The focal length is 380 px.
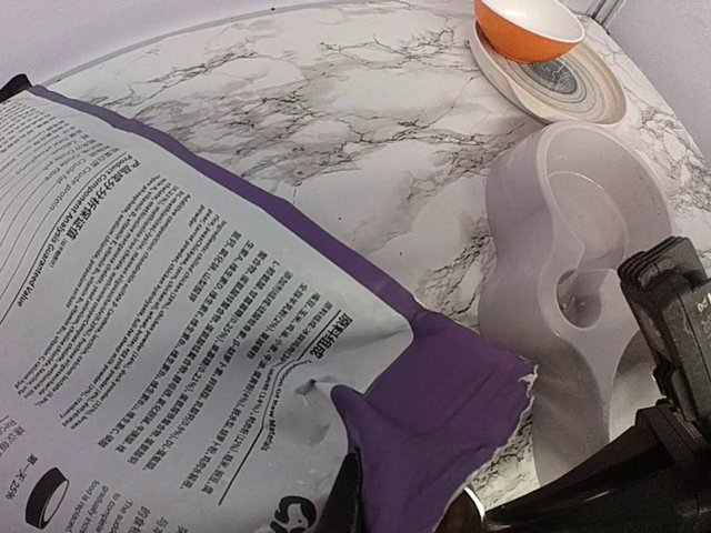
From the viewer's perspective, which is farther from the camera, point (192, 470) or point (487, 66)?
point (487, 66)

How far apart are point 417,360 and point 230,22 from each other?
1.221ft

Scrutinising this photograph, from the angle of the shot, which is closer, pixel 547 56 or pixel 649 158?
pixel 547 56

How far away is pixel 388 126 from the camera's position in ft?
0.900

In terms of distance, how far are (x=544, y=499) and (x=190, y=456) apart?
0.412ft

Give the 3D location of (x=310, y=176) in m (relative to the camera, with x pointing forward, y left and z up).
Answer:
(0.250, 0.036, 0.067)

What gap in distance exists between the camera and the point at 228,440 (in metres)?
0.101

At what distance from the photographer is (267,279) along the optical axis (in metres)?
0.124

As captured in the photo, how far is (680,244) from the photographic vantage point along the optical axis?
82 mm

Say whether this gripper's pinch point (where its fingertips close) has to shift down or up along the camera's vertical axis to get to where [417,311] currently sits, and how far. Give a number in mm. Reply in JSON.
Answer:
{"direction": "up", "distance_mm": 39}

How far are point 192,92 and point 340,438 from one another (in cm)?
29.5

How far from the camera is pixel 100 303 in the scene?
0.105 m

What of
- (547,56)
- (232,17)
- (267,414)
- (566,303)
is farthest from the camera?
(232,17)

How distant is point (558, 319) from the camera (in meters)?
0.180

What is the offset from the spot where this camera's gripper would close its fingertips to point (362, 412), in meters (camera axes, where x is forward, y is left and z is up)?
(0.002, 0.001, 0.016)

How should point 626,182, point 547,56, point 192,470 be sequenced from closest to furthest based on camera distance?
point 192,470, point 626,182, point 547,56

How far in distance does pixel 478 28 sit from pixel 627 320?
0.993ft

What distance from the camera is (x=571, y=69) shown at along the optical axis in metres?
0.333

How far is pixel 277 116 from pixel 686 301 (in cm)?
27.7

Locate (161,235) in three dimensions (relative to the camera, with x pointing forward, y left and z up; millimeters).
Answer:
(116, 69, 13)

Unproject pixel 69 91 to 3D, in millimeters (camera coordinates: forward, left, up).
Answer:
(260, 288, 179)

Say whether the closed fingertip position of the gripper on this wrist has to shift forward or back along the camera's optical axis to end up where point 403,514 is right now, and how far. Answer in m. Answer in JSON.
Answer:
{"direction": "back", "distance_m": 0.031}

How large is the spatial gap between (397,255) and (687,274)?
6.85 inches

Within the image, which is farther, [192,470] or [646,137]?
[646,137]

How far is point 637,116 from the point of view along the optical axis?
1.125 feet

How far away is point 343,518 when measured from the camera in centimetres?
6.3

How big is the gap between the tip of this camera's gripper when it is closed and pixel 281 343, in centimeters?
5.3
